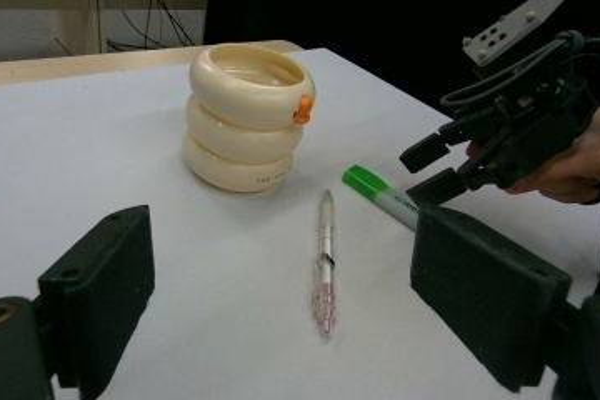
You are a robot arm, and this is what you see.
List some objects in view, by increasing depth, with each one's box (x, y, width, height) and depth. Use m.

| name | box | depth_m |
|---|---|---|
| white pen | [313, 190, 22, 145] | 0.244 |
| cream ribbed cup | [182, 43, 133, 149] | 0.256 |

